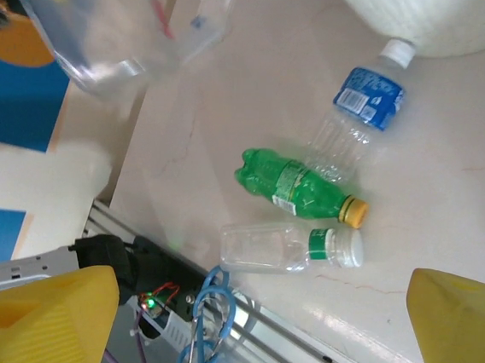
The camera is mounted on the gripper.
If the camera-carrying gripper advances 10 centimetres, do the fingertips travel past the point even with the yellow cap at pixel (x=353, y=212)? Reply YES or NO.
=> NO
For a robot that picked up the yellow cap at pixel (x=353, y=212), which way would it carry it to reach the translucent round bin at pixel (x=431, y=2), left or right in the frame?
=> Right
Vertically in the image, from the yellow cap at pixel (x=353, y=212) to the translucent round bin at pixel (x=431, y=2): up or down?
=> Up
